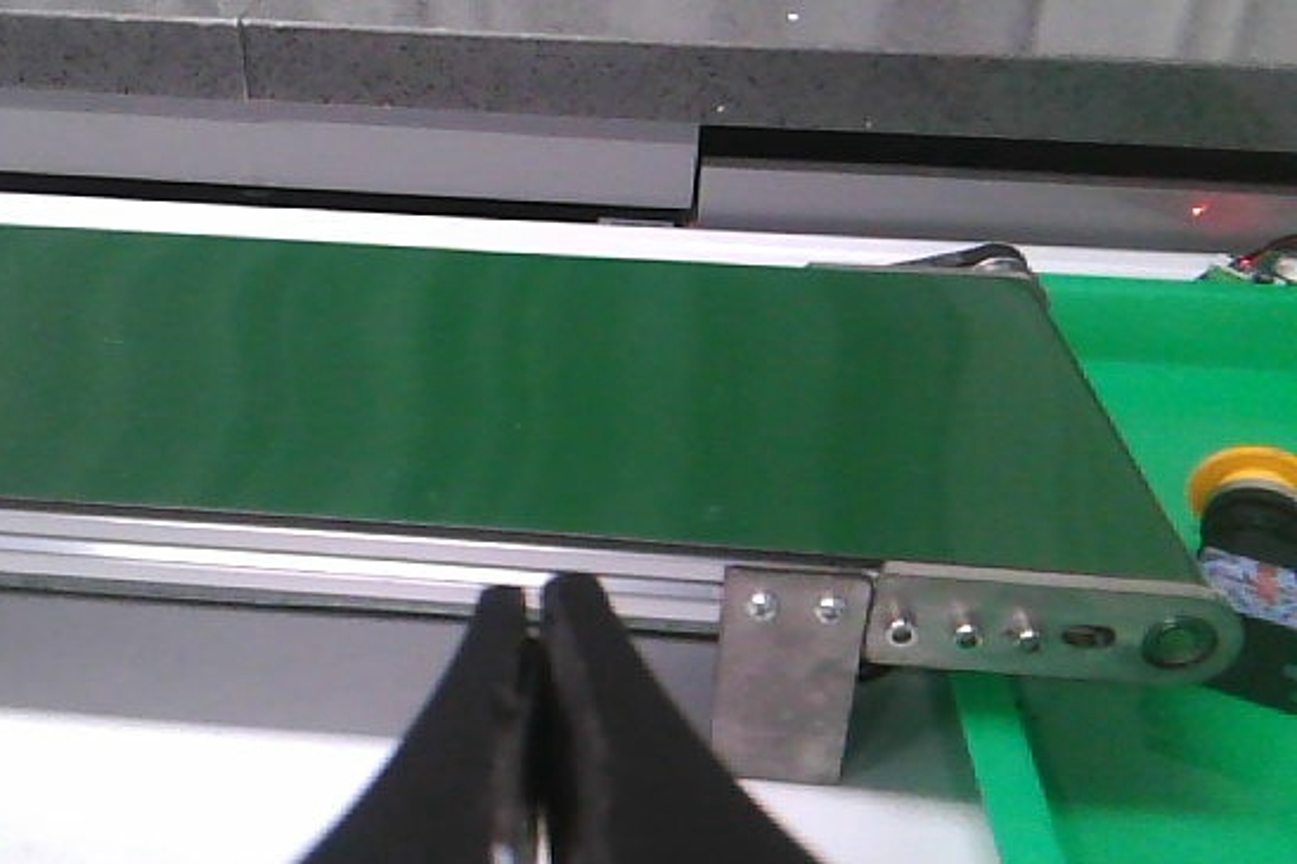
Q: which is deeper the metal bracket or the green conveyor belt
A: the green conveyor belt
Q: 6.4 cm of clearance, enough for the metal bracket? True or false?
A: true
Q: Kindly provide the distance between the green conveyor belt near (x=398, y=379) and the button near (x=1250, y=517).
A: 25.8 cm
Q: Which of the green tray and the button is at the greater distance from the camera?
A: the button
